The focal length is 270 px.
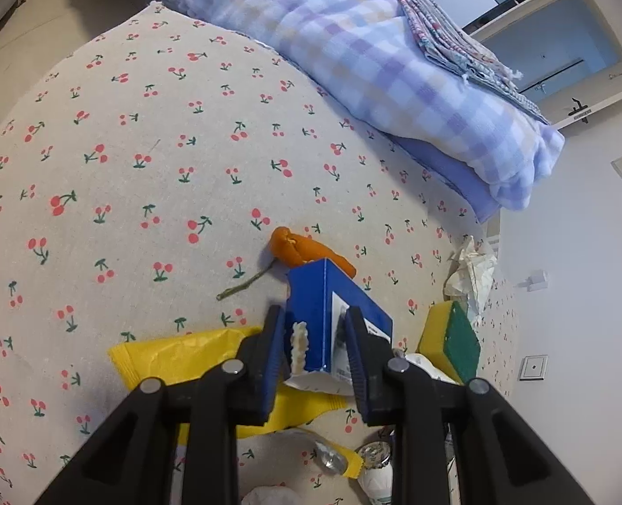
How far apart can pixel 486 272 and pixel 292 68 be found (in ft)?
0.943

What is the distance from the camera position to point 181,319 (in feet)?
0.425

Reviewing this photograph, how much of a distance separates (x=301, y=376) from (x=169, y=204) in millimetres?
116

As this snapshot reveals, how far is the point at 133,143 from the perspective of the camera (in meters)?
0.133

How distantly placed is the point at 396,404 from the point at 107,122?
0.688ft

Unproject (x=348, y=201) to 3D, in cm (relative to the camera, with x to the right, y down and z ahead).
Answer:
(3.0, -4.1, 21.7)

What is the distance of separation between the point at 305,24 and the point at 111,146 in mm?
219

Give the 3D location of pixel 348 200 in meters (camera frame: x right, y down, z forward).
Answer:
(0.030, -0.043, 0.219)

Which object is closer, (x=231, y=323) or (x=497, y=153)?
(x=231, y=323)

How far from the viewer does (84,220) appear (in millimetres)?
110

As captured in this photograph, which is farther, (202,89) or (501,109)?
(501,109)

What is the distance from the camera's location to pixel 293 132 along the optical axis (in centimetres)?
20.4

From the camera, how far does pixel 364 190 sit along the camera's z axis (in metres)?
0.232

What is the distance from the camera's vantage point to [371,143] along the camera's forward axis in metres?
0.256

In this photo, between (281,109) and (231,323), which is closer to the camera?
(231,323)

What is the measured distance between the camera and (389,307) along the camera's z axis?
21.4 centimetres

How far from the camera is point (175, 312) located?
0.422 feet

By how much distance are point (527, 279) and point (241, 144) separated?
116.3cm

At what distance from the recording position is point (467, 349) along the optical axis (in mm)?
221

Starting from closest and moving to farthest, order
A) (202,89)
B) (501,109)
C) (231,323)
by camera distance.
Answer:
(231,323)
(202,89)
(501,109)

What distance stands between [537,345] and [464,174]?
2.489 feet

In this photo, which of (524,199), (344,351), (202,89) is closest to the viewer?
(344,351)

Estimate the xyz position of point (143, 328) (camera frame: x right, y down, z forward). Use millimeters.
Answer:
(-86, 39, 117)
